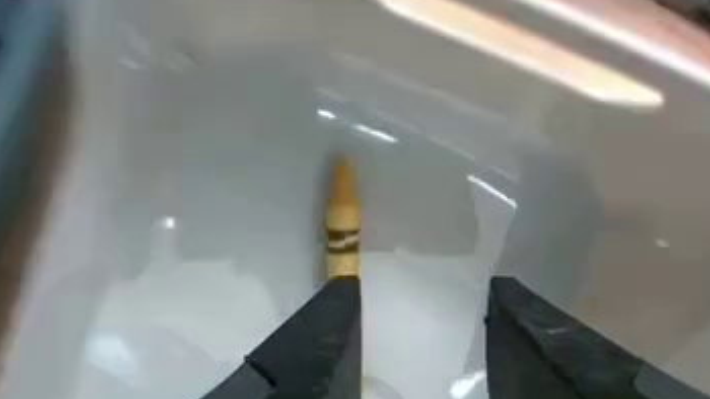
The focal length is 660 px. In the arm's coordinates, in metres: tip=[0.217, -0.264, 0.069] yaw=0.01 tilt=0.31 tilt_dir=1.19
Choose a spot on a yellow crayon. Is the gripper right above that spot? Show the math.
Yellow crayon: at (339, 221)
Going straight down, the gripper lands at: (383, 250)
Error right in the image ≈ -0.012 m
Error up in the image ≈ 0.009 m
Image right, in the arm's axes = (cos(yaw), sin(yaw)) = (cos(0.01), sin(0.01)) = (1.000, 0.010)
Image up, in the arm's axes = (-sin(yaw), cos(yaw)) = (-0.010, 1.000)
Move = error right × image right + error up × image up = -0.012 × (1.000, 0.010) + 0.009 × (-0.010, 1.000) = (-0.012, 0.009) m
Target = tip + move = (0.217, -0.264) + (-0.012, 0.009) = (0.205, -0.255) m
Length of the move = √((-0.012)² + 0.009²) = 0.015 m
Lined up (within 0.02 m)? 0.015 < 0.02, so yes
